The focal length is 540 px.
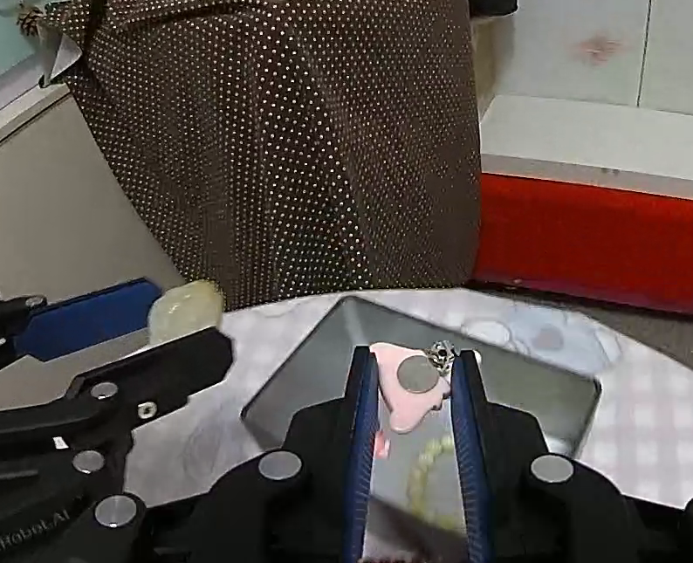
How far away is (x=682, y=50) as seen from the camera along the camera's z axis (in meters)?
0.962

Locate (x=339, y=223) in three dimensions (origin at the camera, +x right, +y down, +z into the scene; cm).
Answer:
(-0.9, -7.4, 68.3)

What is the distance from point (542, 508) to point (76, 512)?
0.084 m

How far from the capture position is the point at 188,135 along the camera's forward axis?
756 millimetres

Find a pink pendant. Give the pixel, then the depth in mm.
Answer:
[407, 400], 127 mm

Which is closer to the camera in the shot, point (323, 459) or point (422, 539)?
point (323, 459)

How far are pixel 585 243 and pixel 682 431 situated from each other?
0.855 metres

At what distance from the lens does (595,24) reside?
102.7 centimetres

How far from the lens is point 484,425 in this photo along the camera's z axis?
0.089 m

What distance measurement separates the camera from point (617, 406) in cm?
27.7

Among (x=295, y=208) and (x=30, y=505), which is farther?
(x=295, y=208)

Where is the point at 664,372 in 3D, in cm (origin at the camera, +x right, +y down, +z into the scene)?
(19.0, 5.9, 28.3)

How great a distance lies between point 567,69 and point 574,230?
0.421 m

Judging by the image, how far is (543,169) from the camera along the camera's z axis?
101.8 centimetres

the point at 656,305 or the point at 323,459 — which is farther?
the point at 656,305

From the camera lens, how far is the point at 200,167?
0.794 m

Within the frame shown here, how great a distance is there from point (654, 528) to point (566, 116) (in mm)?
1225

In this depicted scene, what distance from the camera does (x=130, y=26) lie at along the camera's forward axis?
2.185 ft
